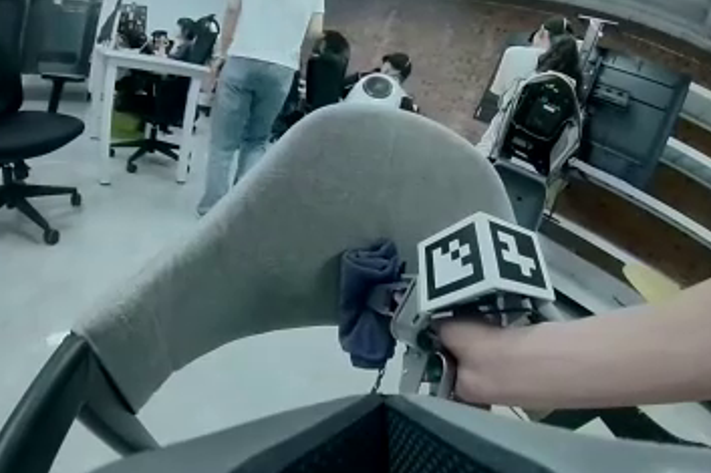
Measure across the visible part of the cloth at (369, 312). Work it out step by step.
Physical span: about 14.7 cm
Edges: (369, 246), (369, 369)
Span in pixels = 369 - 246 = 123 px
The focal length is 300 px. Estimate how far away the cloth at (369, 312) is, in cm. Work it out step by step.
Depth = focal length * physical span / span in pixels = 300 * 14.7 / 123 = 35.9 cm
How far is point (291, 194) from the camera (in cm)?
29.0
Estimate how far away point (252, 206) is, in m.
0.27
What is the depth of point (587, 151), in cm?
142.5
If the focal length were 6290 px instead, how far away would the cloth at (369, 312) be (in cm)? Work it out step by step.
Depth = focal length * physical span / span in pixels = 6290 * 14.7 / 123 = 751.7 cm
